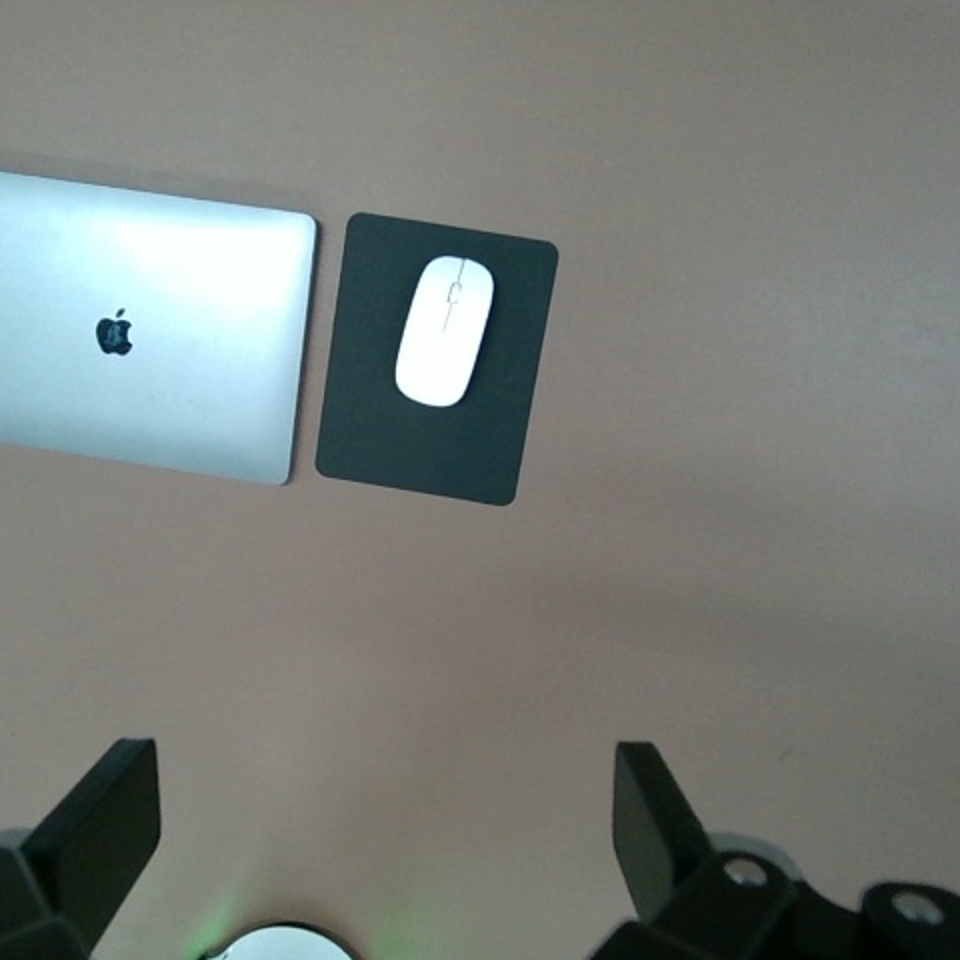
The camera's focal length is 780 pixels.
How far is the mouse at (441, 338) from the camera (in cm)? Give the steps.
Real span ≈ 11.3 cm
Endpoints: (423, 402), (465, 258)
Span in the image = √((465 − 423)² + (402 − 258)²) = 150 px
Distance = focal length × real span ÷ span in the image = 780 × 11.3 ÷ 150 = 58.8 cm
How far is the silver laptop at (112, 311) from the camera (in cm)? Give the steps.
Real span ≈ 21.0 cm
Endpoints: (93, 455), (129, 191)
Span in the image = √((129 − 93)² + (455 − 191)²) = 266 px
Distance = focal length × real span ÷ span in the image = 780 × 21.0 ÷ 266 = 61.6 cm
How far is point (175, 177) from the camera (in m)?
0.593
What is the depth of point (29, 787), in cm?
69.9
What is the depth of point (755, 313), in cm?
59.1
